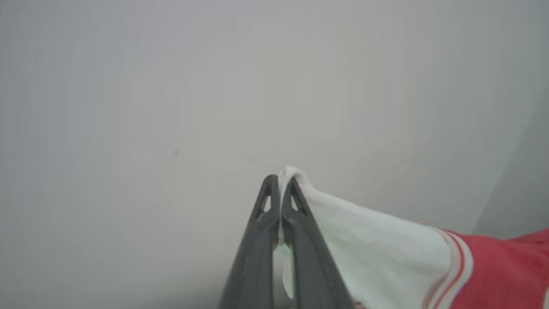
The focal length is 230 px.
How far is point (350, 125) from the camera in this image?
0.40 metres

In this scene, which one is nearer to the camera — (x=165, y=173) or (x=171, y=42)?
(x=171, y=42)

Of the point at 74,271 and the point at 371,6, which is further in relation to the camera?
the point at 74,271

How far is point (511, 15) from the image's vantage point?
15.01 inches

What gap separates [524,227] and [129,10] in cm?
114.5

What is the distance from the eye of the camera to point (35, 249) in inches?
15.66

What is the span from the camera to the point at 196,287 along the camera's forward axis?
1.693ft

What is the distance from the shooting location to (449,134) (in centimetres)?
44.2

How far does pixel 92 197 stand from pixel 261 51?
0.36 meters

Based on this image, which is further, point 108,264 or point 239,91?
point 108,264

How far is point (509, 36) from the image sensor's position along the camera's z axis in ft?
1.25

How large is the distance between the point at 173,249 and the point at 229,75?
1.163ft

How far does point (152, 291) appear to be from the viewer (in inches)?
19.81

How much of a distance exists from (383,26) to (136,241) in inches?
22.49

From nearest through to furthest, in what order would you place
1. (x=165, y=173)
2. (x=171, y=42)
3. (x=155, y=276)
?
(x=171, y=42) → (x=165, y=173) → (x=155, y=276)

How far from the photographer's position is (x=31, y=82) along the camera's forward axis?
0.962 feet

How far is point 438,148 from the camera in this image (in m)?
0.45

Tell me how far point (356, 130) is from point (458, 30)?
241mm

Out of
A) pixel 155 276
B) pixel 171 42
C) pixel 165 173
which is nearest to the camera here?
pixel 171 42

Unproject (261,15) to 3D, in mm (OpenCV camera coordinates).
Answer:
(-18, -194, 309)

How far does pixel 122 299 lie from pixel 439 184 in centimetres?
74.4

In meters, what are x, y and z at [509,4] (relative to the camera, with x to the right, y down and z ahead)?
(0.444, -0.283, 0.382)

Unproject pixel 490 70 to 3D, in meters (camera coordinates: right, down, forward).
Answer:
(0.407, -0.158, 0.398)
